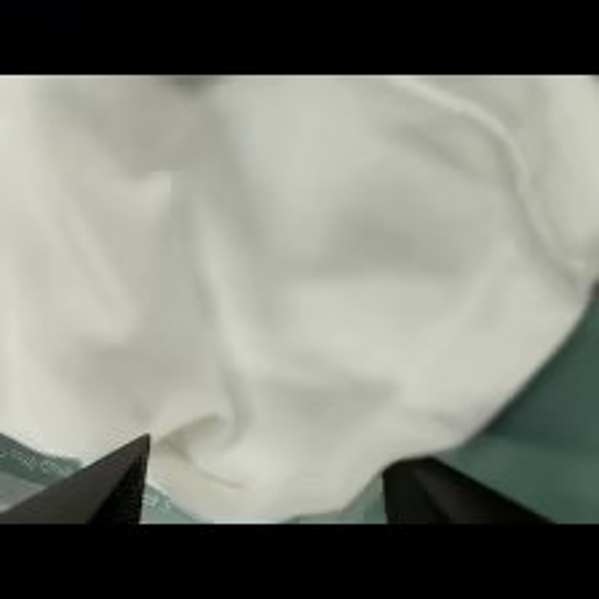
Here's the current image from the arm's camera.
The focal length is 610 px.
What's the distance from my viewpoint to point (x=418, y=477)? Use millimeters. approximately 162 millimeters
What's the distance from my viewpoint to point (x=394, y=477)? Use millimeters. approximately 181 millimeters
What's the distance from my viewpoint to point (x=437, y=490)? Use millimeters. approximately 152 millimeters
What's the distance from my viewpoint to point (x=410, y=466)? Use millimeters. approximately 168 millimeters
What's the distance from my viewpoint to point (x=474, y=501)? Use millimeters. approximately 143 millimeters
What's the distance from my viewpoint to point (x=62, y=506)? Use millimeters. approximately 139 millimeters
